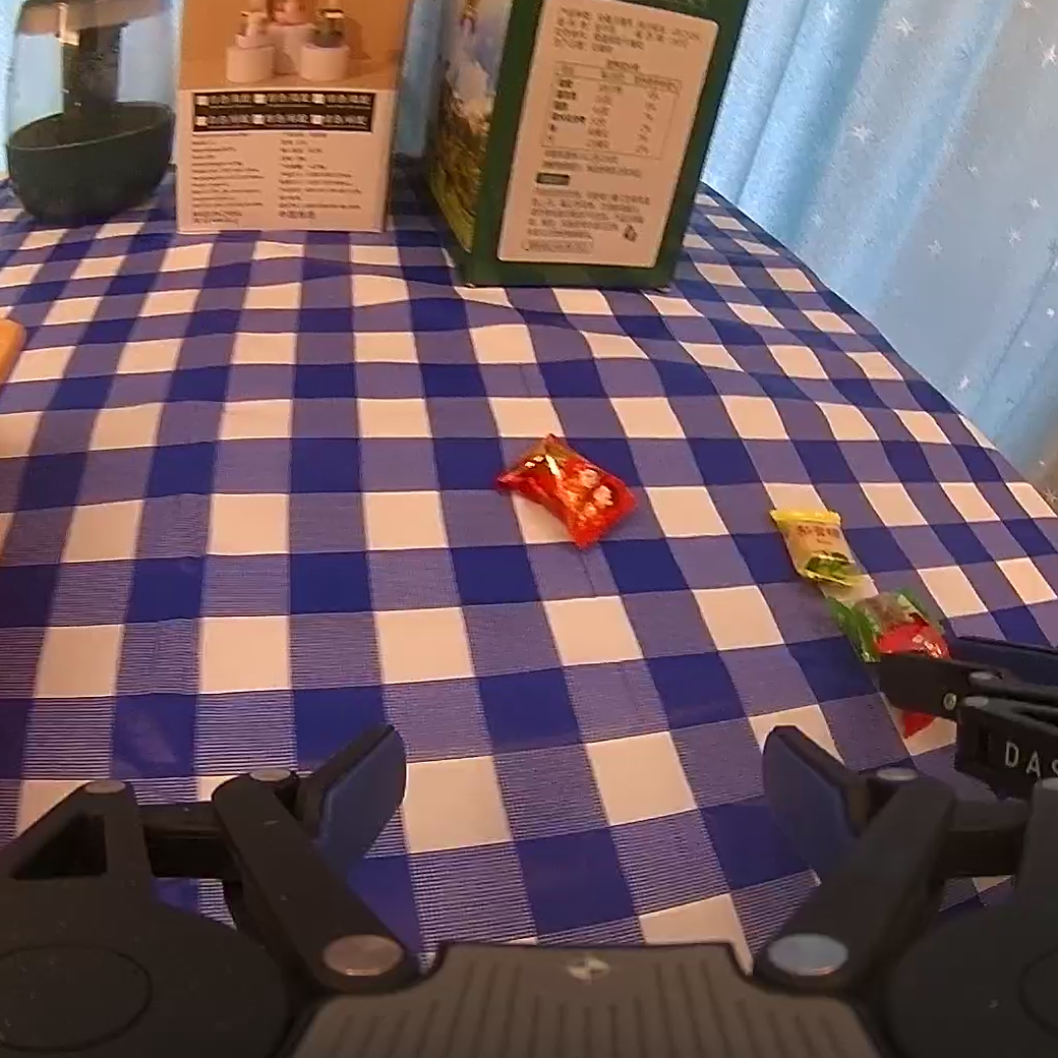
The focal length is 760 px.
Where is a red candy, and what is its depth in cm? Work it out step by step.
Position in the image: (575, 490)
Opposite edges: (522, 457), (613, 523)
Apparent span = √((613 - 522)² + (523 - 457)²) = 112 px
Physical span ≈ 4.3 cm
Distance = focal length · physical span / apparent span = 760 · 4.3 / 112 = 29.2 cm
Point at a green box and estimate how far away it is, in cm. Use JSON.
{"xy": [586, 45], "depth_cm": 31.2}
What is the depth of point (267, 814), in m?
0.083
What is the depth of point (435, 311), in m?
0.365
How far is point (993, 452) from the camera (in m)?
0.404
